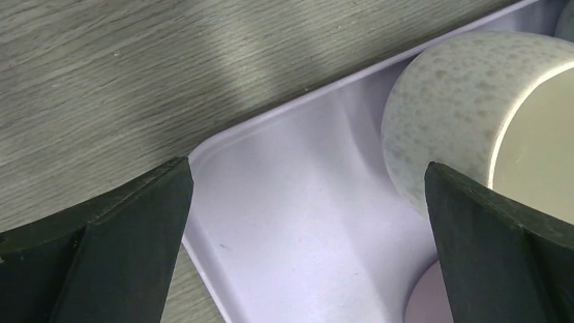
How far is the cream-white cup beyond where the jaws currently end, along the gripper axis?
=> ~44 millimeters.
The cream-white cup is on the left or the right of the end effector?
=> Right.
